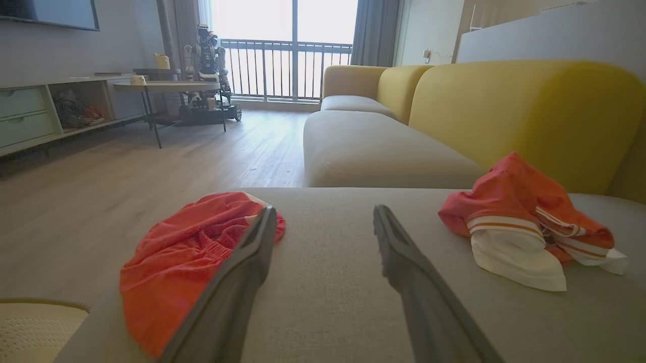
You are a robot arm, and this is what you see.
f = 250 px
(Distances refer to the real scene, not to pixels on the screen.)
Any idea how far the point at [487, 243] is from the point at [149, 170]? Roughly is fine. 1.76 m
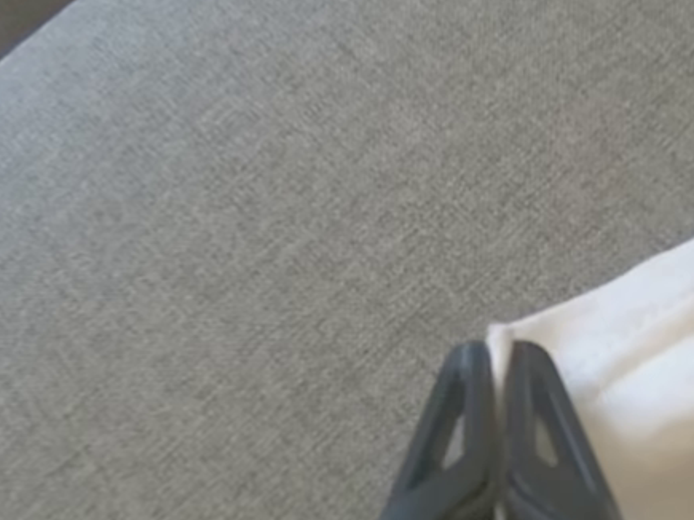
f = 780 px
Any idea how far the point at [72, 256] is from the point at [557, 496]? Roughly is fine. 0.11 m
